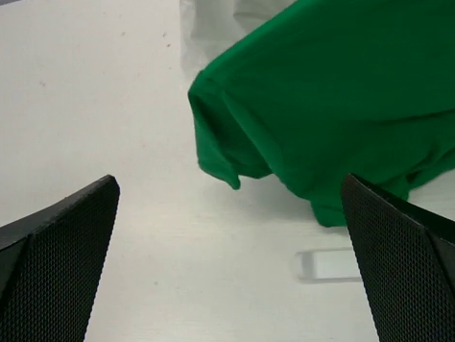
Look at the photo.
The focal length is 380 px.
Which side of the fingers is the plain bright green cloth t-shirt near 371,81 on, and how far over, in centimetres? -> 11.1 cm to the right
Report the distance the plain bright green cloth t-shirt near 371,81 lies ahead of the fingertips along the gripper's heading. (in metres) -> 0.136 m
